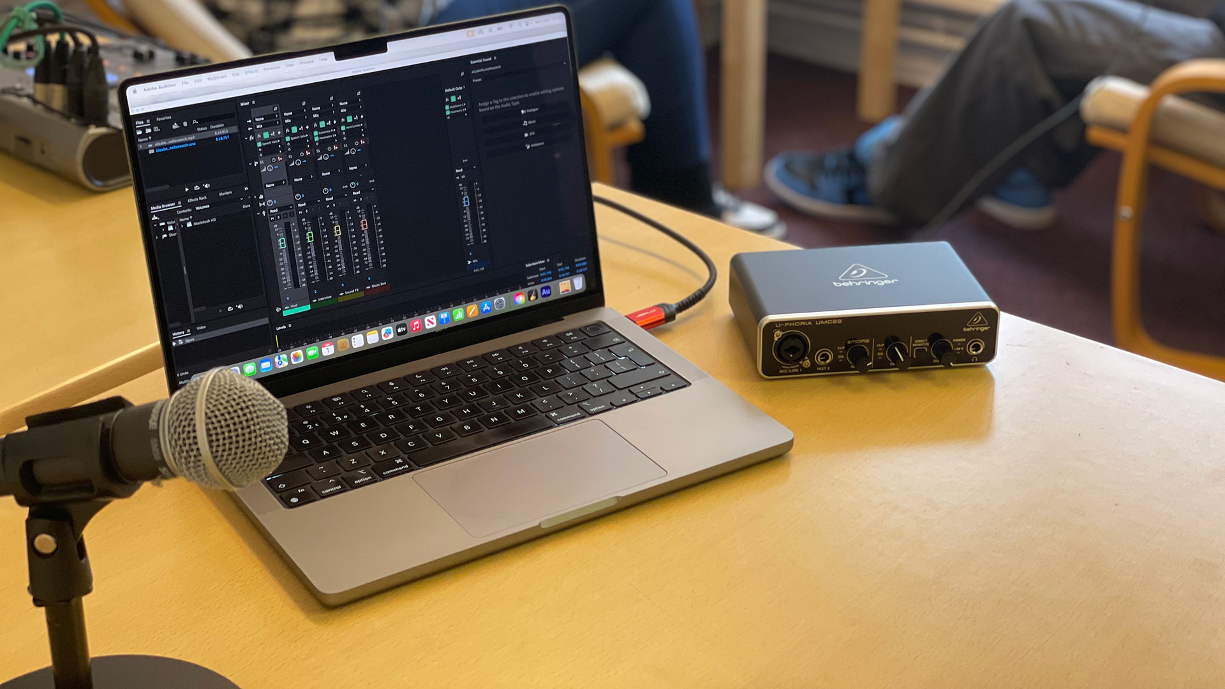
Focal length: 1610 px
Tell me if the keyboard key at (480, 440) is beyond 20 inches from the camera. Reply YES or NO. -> YES
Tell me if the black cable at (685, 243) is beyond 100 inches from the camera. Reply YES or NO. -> NO
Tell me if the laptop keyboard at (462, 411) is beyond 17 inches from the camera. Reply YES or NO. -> YES
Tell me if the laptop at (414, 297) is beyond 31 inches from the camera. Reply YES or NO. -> YES
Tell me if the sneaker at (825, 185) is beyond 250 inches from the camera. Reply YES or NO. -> NO
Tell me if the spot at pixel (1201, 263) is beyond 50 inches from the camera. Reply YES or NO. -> YES
